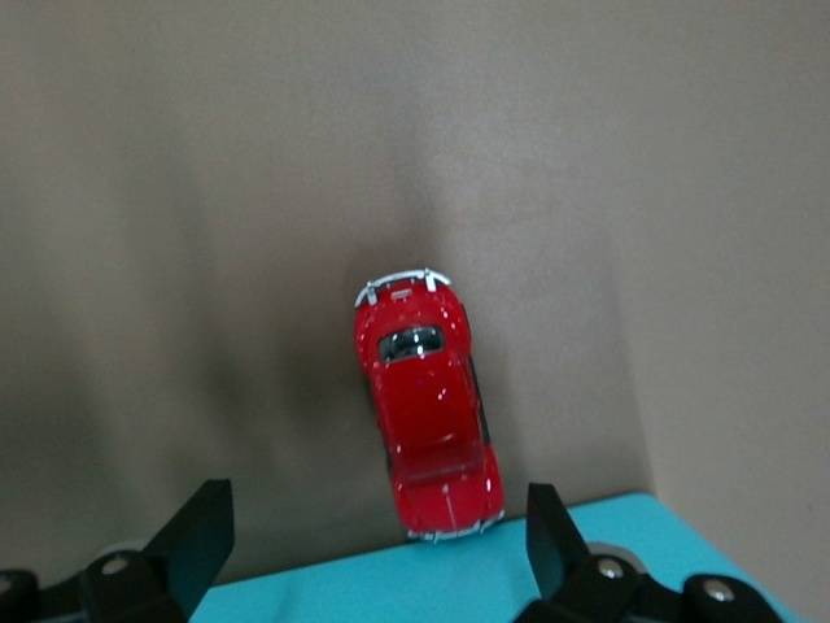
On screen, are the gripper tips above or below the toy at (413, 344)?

Below.

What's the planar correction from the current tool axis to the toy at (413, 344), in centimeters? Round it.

Right: 1 cm / up: 5 cm.

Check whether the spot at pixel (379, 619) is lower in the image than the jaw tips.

Yes.

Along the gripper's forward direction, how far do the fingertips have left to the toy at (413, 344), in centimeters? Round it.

2 cm.

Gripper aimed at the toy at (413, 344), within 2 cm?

No.

